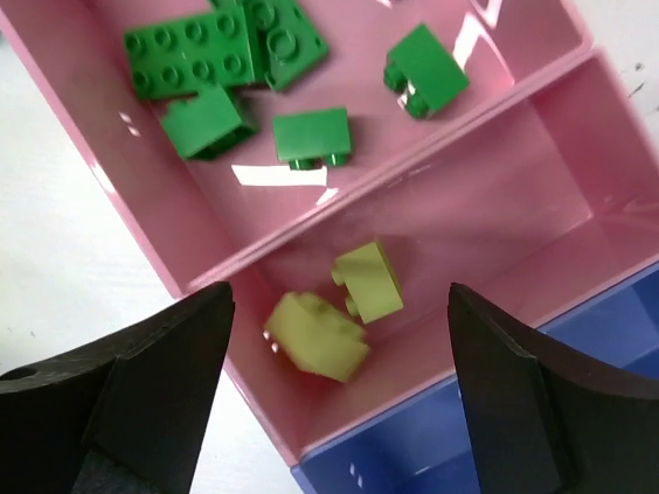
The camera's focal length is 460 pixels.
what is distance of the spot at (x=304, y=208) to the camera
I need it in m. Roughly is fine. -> 0.23 m
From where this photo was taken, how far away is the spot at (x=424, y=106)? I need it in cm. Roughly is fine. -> 19 cm
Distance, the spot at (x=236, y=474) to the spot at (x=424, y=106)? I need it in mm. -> 213 mm
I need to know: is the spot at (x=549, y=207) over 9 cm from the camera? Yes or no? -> Yes
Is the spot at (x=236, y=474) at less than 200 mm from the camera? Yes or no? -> No
